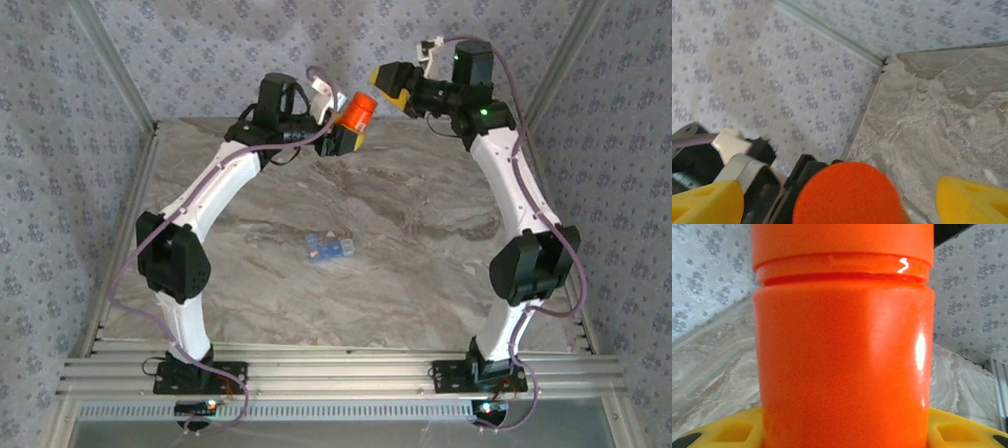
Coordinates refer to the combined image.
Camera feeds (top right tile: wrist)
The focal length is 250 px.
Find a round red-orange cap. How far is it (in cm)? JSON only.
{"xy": [848, 208], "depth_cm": 10.9}
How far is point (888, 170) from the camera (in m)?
0.628
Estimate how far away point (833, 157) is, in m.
0.871
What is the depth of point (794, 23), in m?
0.780
